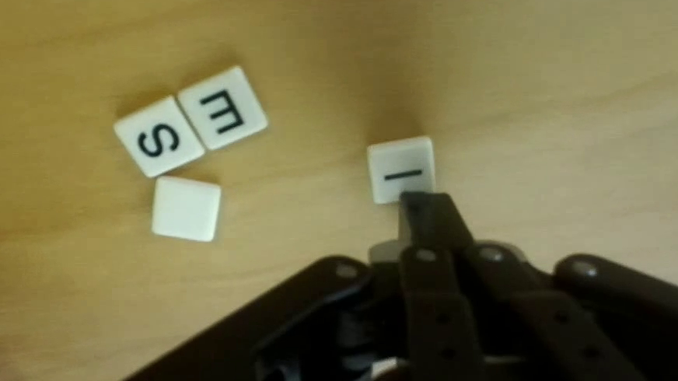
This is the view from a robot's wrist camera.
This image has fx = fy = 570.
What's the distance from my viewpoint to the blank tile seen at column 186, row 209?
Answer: roughly 6.7 in
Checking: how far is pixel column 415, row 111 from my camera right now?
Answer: roughly 6.4 in
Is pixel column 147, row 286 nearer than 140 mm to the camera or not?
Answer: no
